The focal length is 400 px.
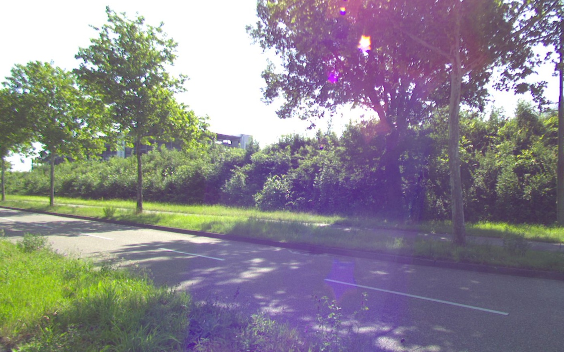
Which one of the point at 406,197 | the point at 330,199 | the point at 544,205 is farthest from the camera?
the point at 330,199

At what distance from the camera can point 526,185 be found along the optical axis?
1852 centimetres

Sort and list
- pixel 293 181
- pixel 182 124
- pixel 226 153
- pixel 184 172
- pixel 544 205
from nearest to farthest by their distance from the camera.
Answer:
pixel 544 205
pixel 182 124
pixel 293 181
pixel 184 172
pixel 226 153

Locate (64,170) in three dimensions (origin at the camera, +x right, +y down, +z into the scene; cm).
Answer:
(-4013, -88, 7754)

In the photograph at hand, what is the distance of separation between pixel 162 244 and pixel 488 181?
16846 millimetres

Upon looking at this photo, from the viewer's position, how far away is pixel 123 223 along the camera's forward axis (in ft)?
65.3

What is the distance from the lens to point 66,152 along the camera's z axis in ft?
102

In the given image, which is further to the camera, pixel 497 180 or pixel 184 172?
pixel 184 172

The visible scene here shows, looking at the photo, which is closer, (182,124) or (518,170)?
(518,170)

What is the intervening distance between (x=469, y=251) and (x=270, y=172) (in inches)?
1058

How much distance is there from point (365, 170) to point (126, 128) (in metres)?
14.0

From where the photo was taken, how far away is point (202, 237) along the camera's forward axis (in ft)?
48.9

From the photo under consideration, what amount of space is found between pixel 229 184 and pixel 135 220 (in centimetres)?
1722

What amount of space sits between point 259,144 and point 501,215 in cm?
2671

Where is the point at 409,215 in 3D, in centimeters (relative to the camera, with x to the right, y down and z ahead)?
(729, 217, 2238)

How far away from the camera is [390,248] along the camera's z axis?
10.4m

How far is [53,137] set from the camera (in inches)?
1186

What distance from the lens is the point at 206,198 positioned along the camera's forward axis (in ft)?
122

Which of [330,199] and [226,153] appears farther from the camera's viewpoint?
[226,153]

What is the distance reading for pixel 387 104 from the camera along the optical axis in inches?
934

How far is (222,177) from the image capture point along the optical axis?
38.1m

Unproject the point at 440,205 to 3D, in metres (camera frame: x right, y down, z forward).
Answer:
(8.48, 1.52, 20.89)

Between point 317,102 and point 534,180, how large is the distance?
12053 millimetres
